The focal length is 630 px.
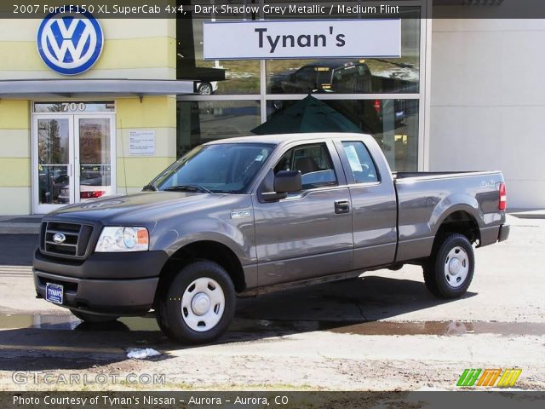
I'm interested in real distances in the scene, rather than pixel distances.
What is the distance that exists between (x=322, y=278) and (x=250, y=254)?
976mm

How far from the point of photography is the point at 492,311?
23.3 ft

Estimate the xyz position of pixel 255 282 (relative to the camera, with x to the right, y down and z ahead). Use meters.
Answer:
(-0.16, 0.73, 5.93)

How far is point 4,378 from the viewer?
4.71 m

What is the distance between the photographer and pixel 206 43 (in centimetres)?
1489

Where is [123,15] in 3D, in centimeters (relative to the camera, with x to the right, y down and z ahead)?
(-343, -435, 1458)

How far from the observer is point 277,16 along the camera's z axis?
51.4ft

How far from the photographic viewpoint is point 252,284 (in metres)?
5.92

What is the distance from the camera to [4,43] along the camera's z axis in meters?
14.7

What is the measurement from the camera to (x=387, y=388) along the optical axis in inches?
180

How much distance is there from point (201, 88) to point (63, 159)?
380cm

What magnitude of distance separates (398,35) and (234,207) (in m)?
10.1

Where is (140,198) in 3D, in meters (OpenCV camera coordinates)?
(-1.25, -0.05, 5.98)

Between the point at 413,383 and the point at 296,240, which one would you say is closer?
the point at 413,383

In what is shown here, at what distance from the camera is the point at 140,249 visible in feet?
17.4

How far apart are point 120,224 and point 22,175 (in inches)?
419

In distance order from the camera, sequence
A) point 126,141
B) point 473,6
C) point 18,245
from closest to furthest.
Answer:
1. point 18,245
2. point 126,141
3. point 473,6

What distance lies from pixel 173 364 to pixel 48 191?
36.4ft

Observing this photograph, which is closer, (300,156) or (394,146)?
(300,156)

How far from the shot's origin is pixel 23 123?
14859 millimetres

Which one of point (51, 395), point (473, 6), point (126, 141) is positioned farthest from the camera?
point (473, 6)

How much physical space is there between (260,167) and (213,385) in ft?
7.49

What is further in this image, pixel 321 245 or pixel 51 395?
pixel 321 245
